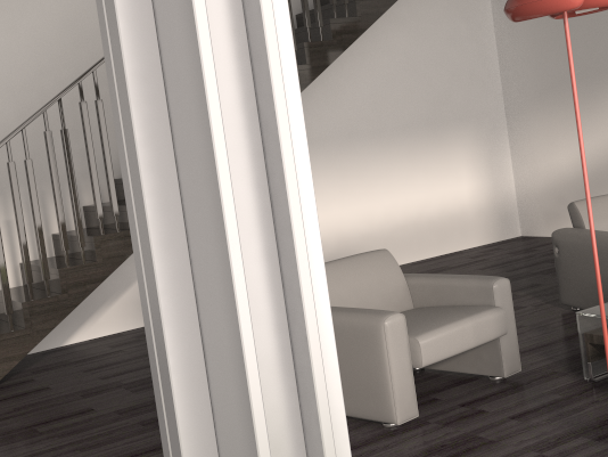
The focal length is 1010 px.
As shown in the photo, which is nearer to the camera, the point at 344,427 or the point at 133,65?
the point at 133,65

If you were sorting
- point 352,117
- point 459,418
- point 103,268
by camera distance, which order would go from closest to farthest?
1. point 459,418
2. point 103,268
3. point 352,117

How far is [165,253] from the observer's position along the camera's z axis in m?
1.44

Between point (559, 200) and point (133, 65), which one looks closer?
point (133, 65)

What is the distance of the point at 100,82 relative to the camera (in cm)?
827

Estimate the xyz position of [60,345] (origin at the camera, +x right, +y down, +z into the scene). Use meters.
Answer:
(-1.90, 0.91, 8.15)

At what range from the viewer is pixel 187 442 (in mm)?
1457

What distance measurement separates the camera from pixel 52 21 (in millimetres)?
8068

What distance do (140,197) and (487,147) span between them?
9.17 m

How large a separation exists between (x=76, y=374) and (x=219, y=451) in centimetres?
576

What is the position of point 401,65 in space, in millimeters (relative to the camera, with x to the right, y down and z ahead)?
(950, -1590, 9748)

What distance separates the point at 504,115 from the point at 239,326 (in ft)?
30.9

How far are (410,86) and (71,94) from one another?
3351mm

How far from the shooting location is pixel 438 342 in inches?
187

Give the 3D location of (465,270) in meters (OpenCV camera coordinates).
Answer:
(1.42, 0.37, 8.88)

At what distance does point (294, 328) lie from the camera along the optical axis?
1433 millimetres

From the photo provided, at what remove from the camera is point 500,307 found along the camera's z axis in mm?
5141

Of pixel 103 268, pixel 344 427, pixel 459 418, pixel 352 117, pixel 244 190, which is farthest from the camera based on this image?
pixel 352 117

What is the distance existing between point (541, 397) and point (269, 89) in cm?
381

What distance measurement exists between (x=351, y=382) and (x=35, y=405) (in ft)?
7.81

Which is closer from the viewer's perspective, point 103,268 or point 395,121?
point 103,268

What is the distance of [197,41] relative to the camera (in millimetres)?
1317

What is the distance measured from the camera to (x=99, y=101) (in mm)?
7243
